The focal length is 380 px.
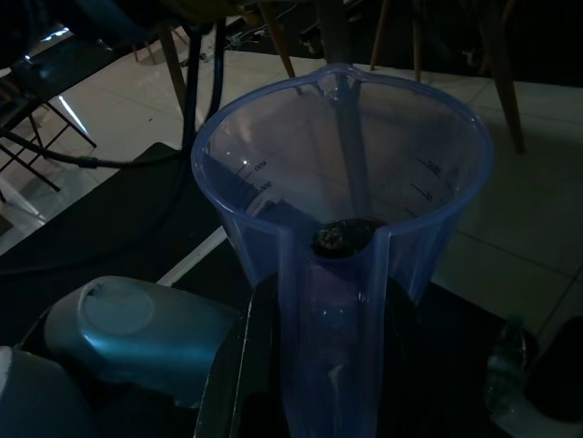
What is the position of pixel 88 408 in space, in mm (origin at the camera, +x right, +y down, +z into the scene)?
(-151, 141, 280)

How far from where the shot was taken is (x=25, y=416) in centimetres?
22.9

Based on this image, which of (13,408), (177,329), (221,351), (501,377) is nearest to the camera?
(221,351)

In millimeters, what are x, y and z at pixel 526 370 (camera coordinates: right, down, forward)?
(476, 306, 767)

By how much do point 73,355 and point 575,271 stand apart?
100.8 centimetres

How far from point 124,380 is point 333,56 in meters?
0.597

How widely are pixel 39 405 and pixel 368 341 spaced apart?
0.251 meters

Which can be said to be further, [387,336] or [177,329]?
[177,329]

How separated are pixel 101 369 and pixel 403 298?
0.918 ft

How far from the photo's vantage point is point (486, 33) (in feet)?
2.899

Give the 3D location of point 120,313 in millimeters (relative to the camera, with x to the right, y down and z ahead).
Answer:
(-134, 74, 295)

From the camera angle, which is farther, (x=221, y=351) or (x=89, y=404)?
(x=89, y=404)

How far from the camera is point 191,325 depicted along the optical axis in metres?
0.308

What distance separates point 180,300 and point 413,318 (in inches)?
10.90

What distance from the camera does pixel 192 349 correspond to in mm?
300

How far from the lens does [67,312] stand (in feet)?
0.960

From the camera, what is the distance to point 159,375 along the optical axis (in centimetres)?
29.7

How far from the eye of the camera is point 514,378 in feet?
2.474

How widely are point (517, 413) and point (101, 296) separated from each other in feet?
2.590

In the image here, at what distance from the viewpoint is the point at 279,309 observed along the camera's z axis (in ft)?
0.264

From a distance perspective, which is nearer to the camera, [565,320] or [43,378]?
[43,378]

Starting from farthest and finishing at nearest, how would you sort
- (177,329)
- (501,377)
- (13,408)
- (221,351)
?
(501,377) > (177,329) > (13,408) > (221,351)

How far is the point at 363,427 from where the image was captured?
0.090 meters
